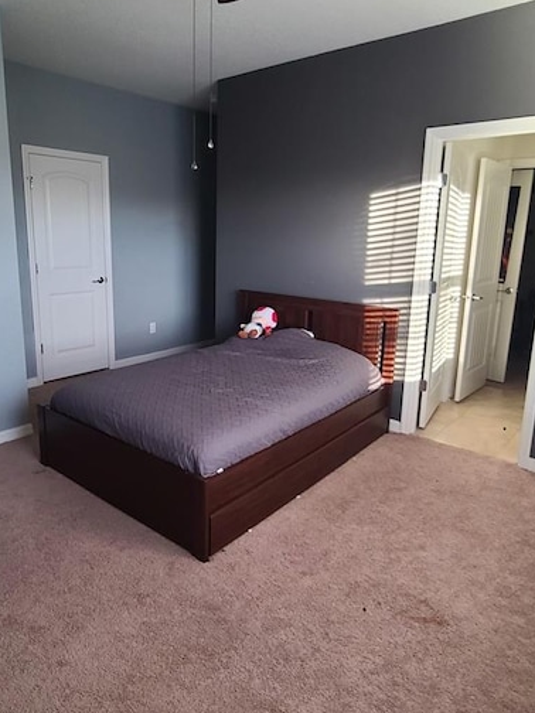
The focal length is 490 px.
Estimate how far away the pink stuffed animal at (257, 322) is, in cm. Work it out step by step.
Opposite edges: (270, 307), (243, 339)
True span ≈ 33.6 cm
Span in pixels = √((270 − 243)² + (339 − 307)²) = 42 px
Distance = focal length × true span ÷ span in pixels = 490 × 33.6 ÷ 42 = 392.0 cm
